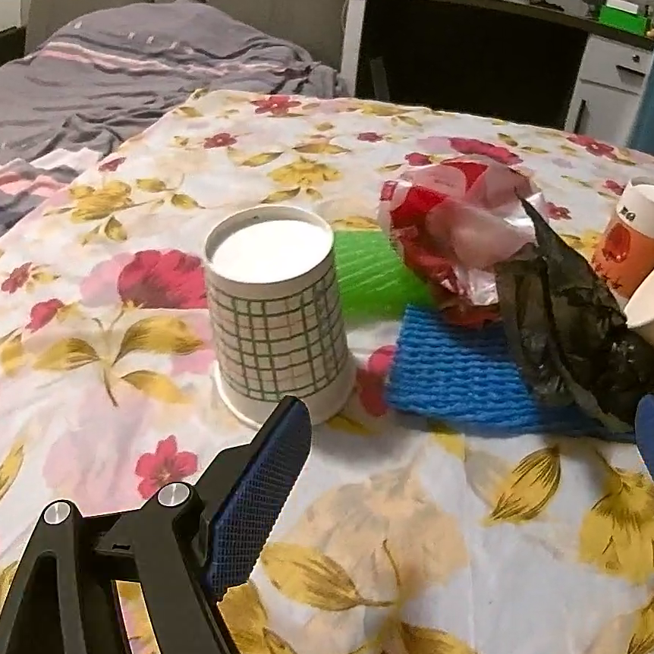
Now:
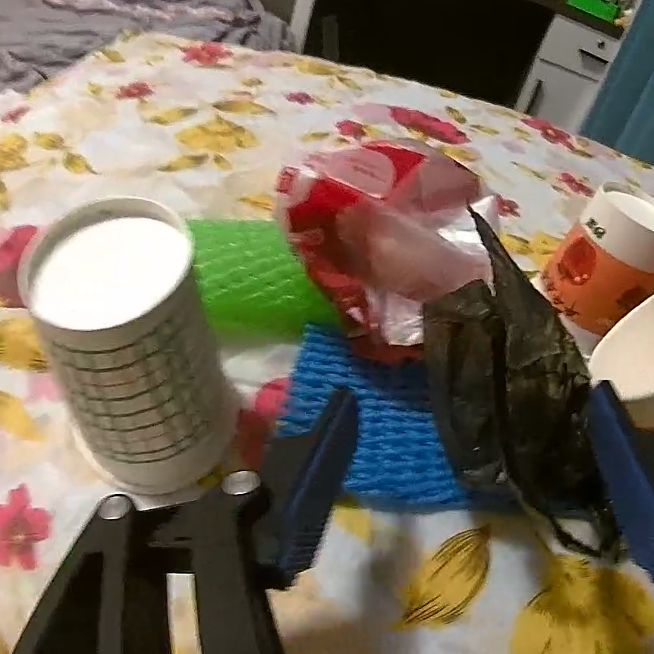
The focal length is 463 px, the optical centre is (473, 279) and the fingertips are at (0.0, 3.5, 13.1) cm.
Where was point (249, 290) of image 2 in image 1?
[360, 279]
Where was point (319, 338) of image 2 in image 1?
[417, 313]
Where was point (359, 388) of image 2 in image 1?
[450, 347]
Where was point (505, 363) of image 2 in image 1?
[549, 289]
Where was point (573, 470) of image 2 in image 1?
[620, 390]
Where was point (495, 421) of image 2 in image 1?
[552, 343]
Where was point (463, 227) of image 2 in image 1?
[520, 216]
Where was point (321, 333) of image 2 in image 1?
[418, 310]
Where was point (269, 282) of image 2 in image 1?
[376, 272]
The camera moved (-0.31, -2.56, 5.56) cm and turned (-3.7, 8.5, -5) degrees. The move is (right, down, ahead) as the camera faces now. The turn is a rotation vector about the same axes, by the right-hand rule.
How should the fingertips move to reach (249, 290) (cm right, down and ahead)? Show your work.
Same point in image 1: (360, 279)
Lens distortion: large, but it mostly cancels out here
With the camera's turn undone = (360, 279) rotated by (3.7, -8.5, 5) degrees = (285, 235)
Disparity in y = 235 - 290 = -55 px
Pixels from centre = 235 - 279 = -44 px
Depth = (focal length × move down - pixels from centre × move ahead) / disparity = (463 × (-2.56) - (-44) × 5.56) / (-55) = (-1185.28 - (-244.64)) / (-55) = -940.64 / (-55) = 17.1 cm
Right of the camera ≈ -9.0 cm
Down from the camera ≈ 0.5 cm
Offset = (right, down, depth) - fingertips = (-9.0, 0.5, 17.1) - (0.0, 3.5, 13.1) = (-9.0, -3.0, 4.0) cm
Between the fingers? no
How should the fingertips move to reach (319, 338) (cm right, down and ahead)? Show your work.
Same point in image 1: (417, 313)
Lens distortion: small
With the camera's turn undone = (417, 313) rotated by (3.7, -8.5, 5) degrees = (344, 275)
Disparity in y = 275 - 338 = -63 px
Pixels from centre = 275 - 279 = -4 px
Depth = (focal length × move down - pixels from centre × move ahead) / disparity = (463 × (-2.56) - (-4) × 5.56) / (-63) = (-1185.28 - (-22.24)) / (-63) = -1163.04 / (-63) = 18.5 cm
Right of the camera ≈ -6.5 cm
Down from the camera ≈ 2.5 cm
Offset = (right, down, depth) - fingertips = (-6.5, 2.5, 18.5) - (0.0, 3.5, 13.1) = (-6.5, -1.0, 5.4) cm
Between the fingers? no
